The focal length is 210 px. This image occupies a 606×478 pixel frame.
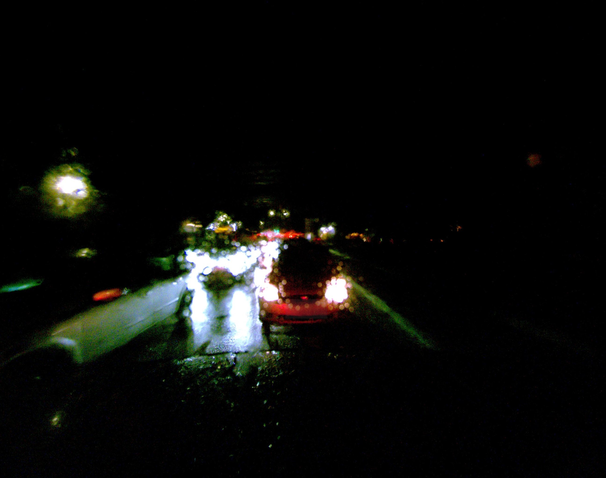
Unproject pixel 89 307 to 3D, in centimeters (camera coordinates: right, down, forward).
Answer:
(-244, 76, 241)

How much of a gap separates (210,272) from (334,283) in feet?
19.0

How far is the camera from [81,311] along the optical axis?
2328mm

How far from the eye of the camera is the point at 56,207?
10287mm

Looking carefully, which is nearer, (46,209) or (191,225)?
(46,209)

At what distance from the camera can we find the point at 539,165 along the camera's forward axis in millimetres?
2721

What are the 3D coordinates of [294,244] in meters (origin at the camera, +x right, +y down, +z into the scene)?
(-0.45, 0.15, 10.26)

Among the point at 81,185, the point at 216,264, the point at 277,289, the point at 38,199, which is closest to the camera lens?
the point at 277,289

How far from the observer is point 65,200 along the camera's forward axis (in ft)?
35.1

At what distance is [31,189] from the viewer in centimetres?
935

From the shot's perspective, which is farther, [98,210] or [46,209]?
[98,210]

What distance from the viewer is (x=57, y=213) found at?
1034cm

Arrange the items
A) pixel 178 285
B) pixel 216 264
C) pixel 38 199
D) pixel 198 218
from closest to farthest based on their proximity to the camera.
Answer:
1. pixel 178 285
2. pixel 216 264
3. pixel 38 199
4. pixel 198 218

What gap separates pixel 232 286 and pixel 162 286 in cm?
446

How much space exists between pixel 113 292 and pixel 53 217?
11.9m

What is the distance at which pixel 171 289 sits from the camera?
12.6 ft

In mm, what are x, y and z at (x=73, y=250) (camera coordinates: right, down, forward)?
(-12007, 484, 11095)

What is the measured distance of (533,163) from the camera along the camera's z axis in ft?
9.22

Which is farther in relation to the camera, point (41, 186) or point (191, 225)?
point (191, 225)

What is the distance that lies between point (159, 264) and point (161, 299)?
28.5 inches

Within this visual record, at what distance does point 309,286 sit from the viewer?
12.4 feet

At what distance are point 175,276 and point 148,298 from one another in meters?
0.99

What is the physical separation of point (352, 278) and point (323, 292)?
15.3 ft
